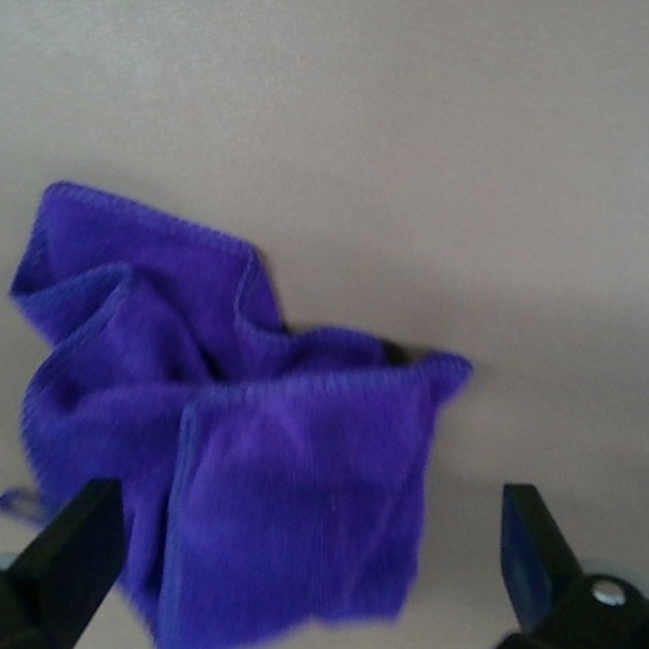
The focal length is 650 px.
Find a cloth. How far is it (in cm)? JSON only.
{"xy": [266, 449], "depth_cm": 20.0}
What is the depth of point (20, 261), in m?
0.238
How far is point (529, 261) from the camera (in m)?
0.233
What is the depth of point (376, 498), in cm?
21.0
